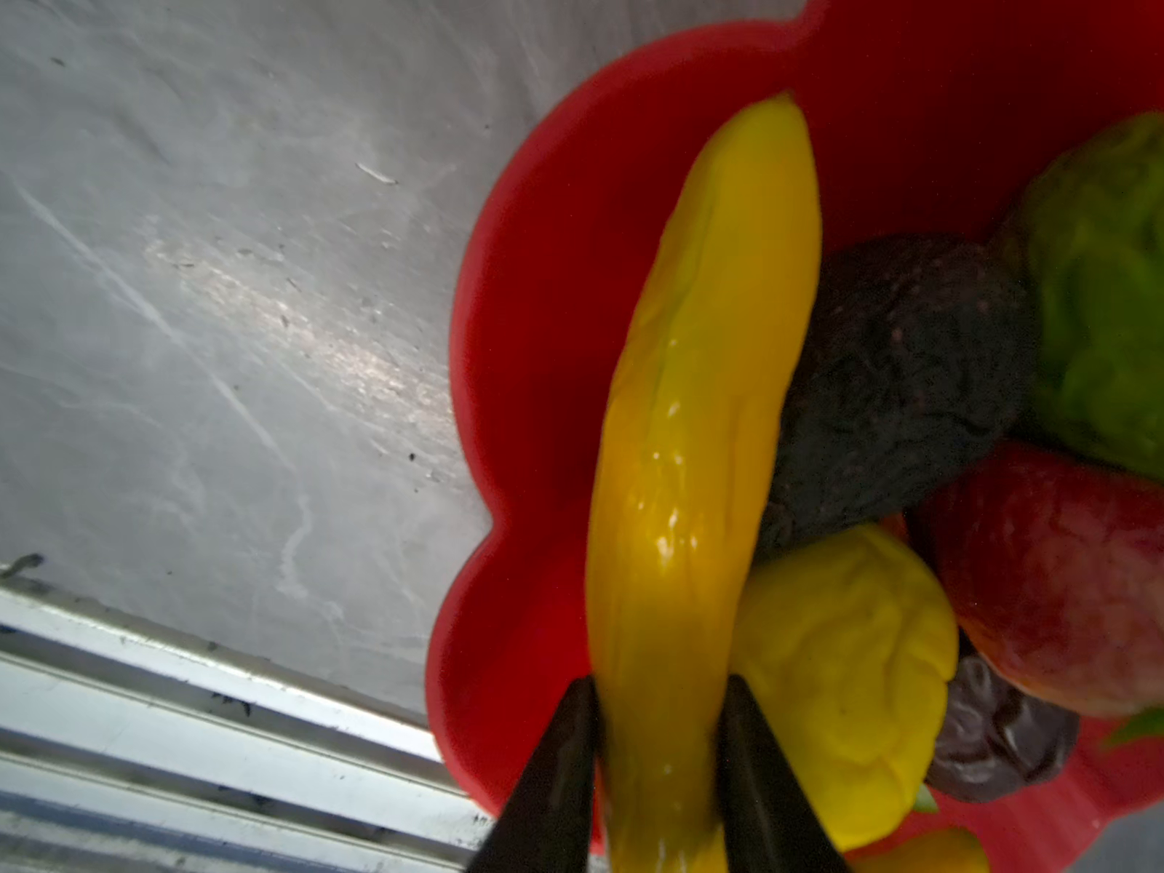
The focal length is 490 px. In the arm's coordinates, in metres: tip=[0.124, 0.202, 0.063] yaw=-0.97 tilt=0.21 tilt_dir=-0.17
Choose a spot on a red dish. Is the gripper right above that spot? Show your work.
Red dish: at (556, 274)
Spot straight below the gripper: (645, 703)
Offset right in the picture ≈ -0.012 m
Offset up in the picture ≈ 0.074 m
Picture right, in the arm's axes = (cos(yaw), sin(yaw)) = (cos(-0.97), sin(-0.97)) = (0.565, -0.825)
Picture up, in the arm's axes = (-sin(yaw), cos(yaw)) = (0.825, 0.565)
Move = offset right × picture right + offset up × picture up = -0.012 × (0.565, -0.825) + 0.074 × (0.825, 0.565) = (0.054, 0.052) m
Target = tip + move = (0.124, 0.202) + (0.054, 0.052) = (0.178, 0.254) m
Distance to move = √(0.054² + 0.052²) = 0.075 m
Lined up (within 0.02 m)? 0.075 ≥ 0.02, so no
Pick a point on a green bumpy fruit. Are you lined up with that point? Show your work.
Green bumpy fruit: at (1162, 238)
Spot straight below the gripper: (645, 703)
Offset right in the picture ≈ 0.092 m
Offset up in the picture ≈ 0.080 m
Picture right, in the arm's axes = (cos(yaw), sin(yaw)) = (cos(-0.97), sin(-0.97)) = (0.565, -0.825)
Picture up, in the arm's axes = (-sin(yaw), cos(yaw)) = (0.825, 0.565)
Move = offset right × picture right + offset up × picture up = 0.092 × (0.565, -0.825) + 0.080 × (0.825, 0.565) = (0.118, -0.031) m
Target = tip + move = (0.124, 0.202) + (0.118, -0.031) = (0.242, 0.171) m
Distance to move = √(0.118² + (-0.031)²) = 0.122 m
Lined up (within 0.02 m)? 0.122 ≥ 0.02, so no
